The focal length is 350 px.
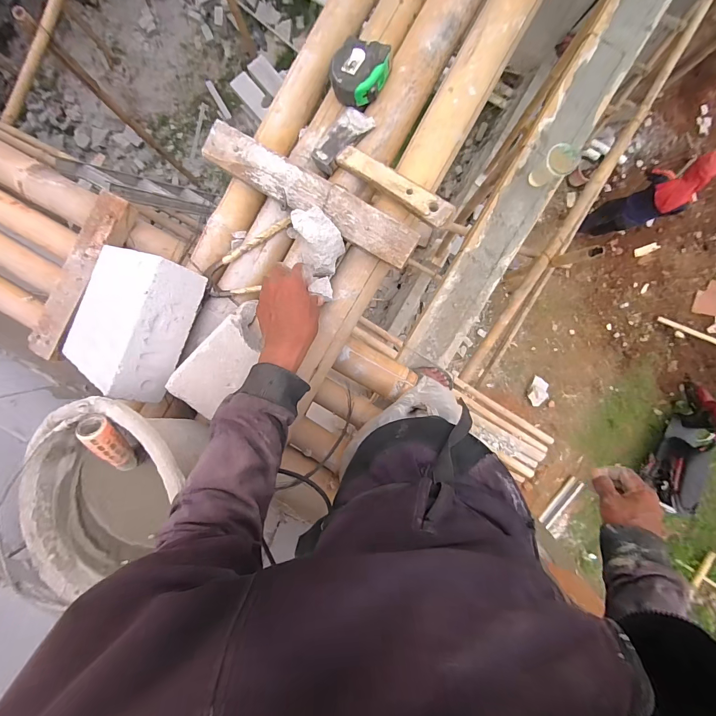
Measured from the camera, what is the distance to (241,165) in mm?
504

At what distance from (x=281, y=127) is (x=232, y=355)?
14.47 inches

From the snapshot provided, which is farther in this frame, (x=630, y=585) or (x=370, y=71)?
(x=370, y=71)

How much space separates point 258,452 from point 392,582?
8.27 inches

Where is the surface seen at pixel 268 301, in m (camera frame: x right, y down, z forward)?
(-0.111, -0.070, 0.429)

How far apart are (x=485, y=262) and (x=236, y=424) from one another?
112.3 centimetres

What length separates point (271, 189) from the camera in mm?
512

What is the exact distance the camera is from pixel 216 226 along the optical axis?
0.546 metres

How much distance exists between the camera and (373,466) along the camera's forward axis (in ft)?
1.378

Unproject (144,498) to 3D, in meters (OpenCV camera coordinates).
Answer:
(-0.314, 0.207, 0.510)

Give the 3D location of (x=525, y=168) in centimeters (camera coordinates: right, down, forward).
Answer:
(57.5, -65.1, 119.0)

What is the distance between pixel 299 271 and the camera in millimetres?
446

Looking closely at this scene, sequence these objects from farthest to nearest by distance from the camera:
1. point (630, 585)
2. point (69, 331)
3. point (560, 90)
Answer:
point (560, 90)
point (69, 331)
point (630, 585)

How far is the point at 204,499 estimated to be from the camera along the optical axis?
12.54 inches

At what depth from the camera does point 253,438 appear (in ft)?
1.171

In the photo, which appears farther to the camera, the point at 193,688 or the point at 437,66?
the point at 437,66

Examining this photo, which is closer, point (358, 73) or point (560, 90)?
point (358, 73)

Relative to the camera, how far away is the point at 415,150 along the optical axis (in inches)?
20.69

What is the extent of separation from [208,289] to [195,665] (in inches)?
19.90

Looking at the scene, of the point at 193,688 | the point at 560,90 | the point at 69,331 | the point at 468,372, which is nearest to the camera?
the point at 193,688

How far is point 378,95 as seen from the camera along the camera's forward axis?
20.42 inches

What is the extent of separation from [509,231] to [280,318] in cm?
107.6

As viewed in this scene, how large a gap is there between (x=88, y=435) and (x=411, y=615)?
0.387 metres
